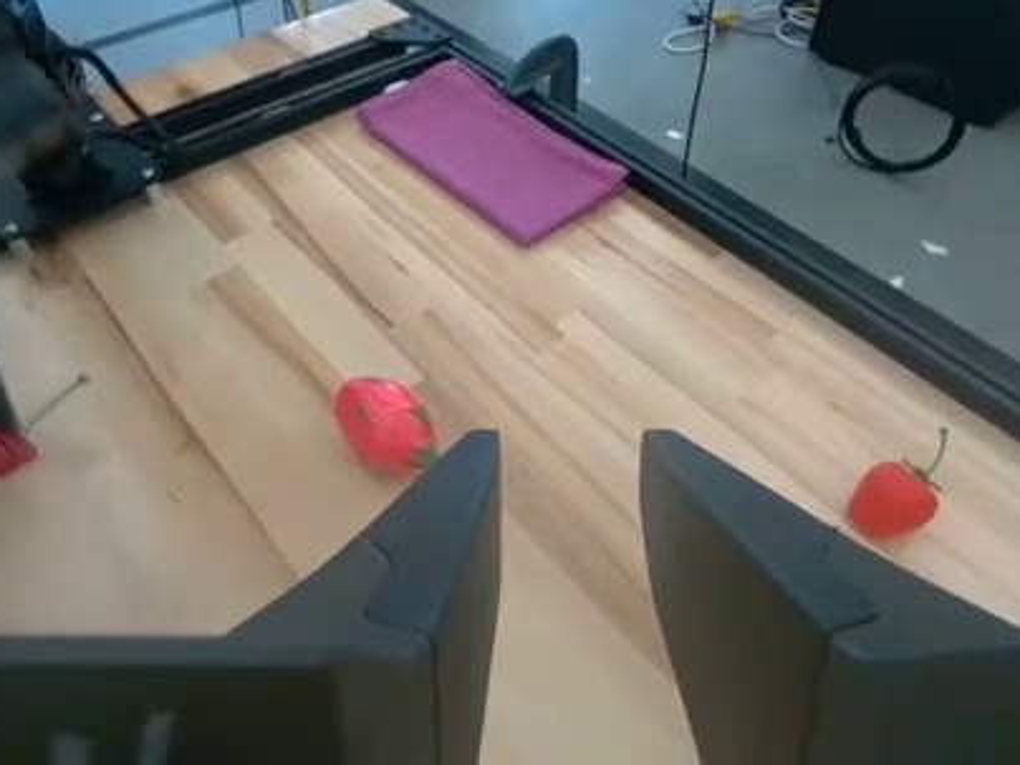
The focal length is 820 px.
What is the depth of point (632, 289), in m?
0.598
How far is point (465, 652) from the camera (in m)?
0.069
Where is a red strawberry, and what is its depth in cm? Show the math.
Pixel: (895, 498)
Opposite edges: (891, 462), (925, 524)
Size in pixels = sqrt((925 - 891)**2 + (524 - 462)**2) = 71 px
Actual size ~ 3.6 cm
Depth = focal length * actual size / size in pixels = 820 * 3.6 / 71 = 41.6 cm
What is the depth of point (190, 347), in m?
0.551
